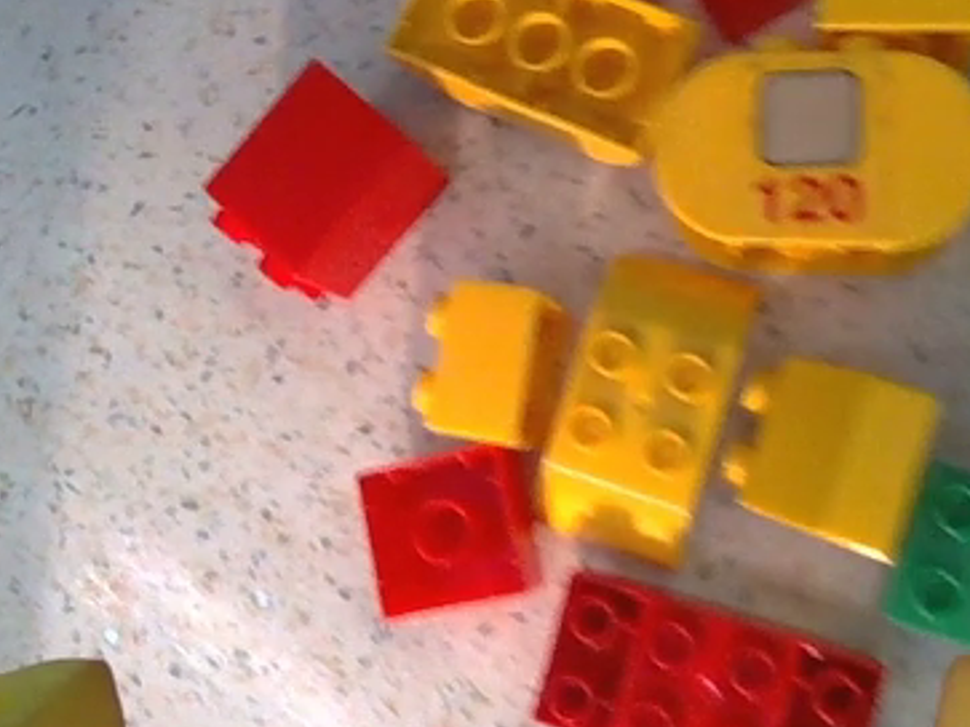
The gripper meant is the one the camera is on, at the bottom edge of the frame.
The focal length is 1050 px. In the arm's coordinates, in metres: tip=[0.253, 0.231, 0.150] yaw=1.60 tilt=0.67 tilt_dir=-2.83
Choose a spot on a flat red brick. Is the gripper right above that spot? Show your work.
Flat red brick: at (714, 690)
Going straight down, the gripper lands at: (655, 601)
Gap right in the image ≈ 0.012 m
Gap up in the image ≈ -0.016 m
Image right, in the arm's axes = (cos(yaw), sin(yaw)) = (cos(1.60), sin(1.60)) = (-0.029, 1.000)
Image up, in the arm's axes = (-sin(yaw), cos(yaw)) = (-1.000, -0.029)
Move = gap right * image right + gap up * image up = 0.012 * (-0.029, 1.000) + (-0.016) * (-1.000, -0.029) = (0.016, 0.012) m
Target = tip + move = (0.253, 0.231) + (0.016, 0.012) = (0.269, 0.243) m
Distance to move = sqrt(0.016^2 + 0.012^2) = 0.02000 m
Lined up (within 0.02 m)? 0.02000 >= 0.02, so no
